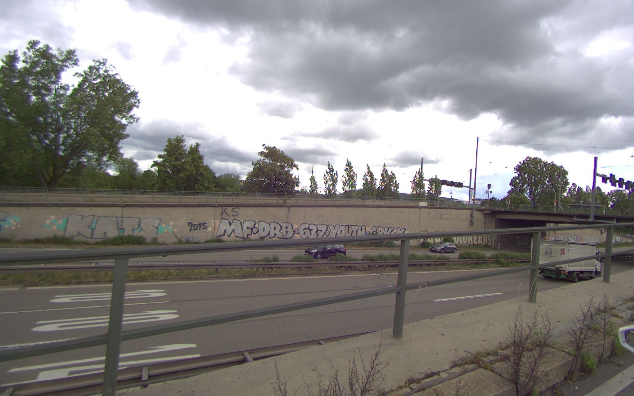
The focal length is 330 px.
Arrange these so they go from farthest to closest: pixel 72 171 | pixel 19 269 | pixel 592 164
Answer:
1. pixel 592 164
2. pixel 72 171
3. pixel 19 269

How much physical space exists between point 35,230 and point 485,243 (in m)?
61.2

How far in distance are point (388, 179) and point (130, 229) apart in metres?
45.1

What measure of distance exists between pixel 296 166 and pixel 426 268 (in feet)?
89.0

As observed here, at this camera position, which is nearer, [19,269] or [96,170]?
[19,269]

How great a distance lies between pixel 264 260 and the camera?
20196mm

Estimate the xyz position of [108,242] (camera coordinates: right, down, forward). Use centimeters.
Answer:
(-1813, 344, 2789)

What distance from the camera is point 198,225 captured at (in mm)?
32093

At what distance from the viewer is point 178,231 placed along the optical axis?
102 ft

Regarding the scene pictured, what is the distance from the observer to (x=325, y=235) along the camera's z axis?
39.9 meters

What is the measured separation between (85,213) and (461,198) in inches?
2016

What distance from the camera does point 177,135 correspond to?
4079 cm

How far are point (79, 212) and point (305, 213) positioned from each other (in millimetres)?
21639

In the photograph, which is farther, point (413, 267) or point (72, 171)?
point (72, 171)

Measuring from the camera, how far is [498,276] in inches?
977

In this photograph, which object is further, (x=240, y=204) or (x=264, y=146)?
(x=264, y=146)

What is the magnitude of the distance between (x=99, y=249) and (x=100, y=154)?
2239 cm

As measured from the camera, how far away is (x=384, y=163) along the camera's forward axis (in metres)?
69.0

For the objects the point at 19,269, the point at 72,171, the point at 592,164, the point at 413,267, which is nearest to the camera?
the point at 19,269

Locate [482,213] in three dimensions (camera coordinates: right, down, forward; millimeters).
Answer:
(28943, 2193, 57808)

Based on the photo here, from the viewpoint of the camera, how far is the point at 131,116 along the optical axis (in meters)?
45.0

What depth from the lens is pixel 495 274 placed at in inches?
1006

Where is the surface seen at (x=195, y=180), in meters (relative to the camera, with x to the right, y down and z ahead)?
(-15.97, -2.53, 41.79)
